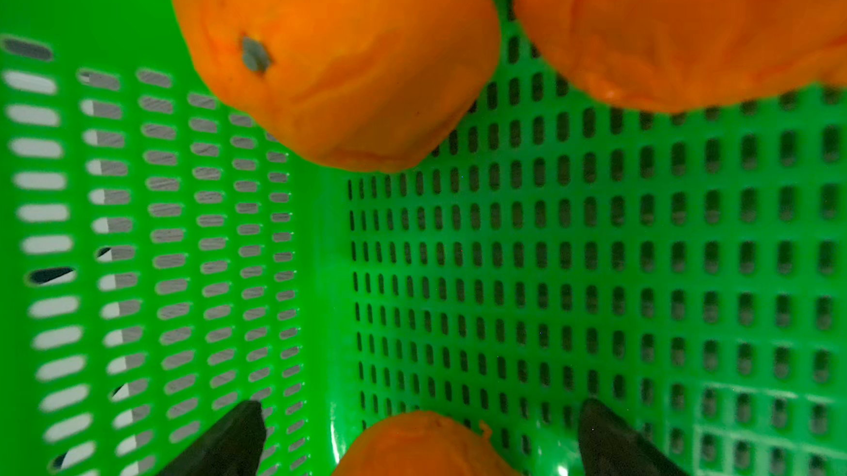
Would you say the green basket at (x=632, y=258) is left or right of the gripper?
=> right
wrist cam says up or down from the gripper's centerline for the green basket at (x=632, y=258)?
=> up
